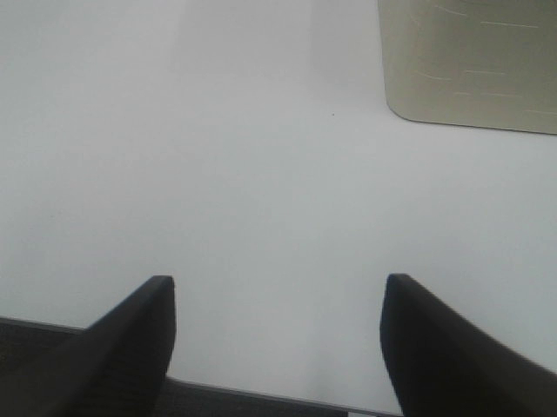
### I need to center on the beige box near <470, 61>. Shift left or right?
right

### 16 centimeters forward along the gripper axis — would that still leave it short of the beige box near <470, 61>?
yes

